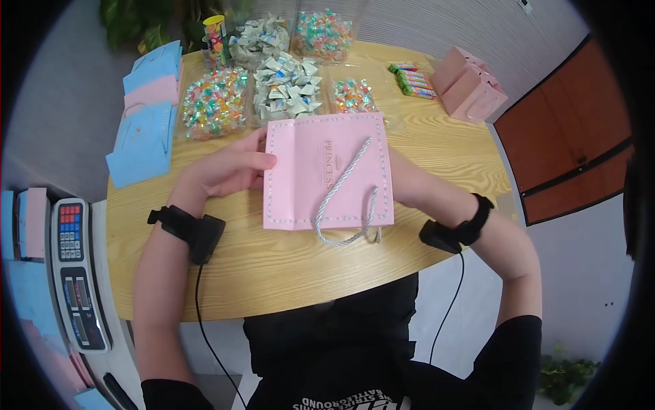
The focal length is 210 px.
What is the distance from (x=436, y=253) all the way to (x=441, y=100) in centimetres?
39.9

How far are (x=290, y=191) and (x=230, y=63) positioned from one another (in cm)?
33.9

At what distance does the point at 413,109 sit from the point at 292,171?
356 millimetres

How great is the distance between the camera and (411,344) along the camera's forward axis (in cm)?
41.1

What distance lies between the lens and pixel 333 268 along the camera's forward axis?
0.300 metres

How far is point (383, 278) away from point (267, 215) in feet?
0.686

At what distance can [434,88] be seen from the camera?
1.465 ft

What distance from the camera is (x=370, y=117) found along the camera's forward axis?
0.230 meters

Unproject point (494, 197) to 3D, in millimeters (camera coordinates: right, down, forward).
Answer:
(442, -23, 394)

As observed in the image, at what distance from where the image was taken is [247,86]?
0.298 m

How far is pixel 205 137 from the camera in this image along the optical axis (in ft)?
0.977

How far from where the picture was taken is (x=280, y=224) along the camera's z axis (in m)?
0.233

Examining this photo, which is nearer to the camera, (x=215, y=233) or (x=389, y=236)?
(x=215, y=233)

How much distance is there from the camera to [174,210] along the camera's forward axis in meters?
0.226

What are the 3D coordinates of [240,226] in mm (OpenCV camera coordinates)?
(-115, 29, 293)

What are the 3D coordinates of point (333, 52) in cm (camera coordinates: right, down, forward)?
(3.1, -33.7, 37.1)

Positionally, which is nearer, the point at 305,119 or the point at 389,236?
the point at 305,119

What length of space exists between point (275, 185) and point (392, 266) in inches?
8.82

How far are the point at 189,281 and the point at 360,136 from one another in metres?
0.293

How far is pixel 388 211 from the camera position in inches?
8.27
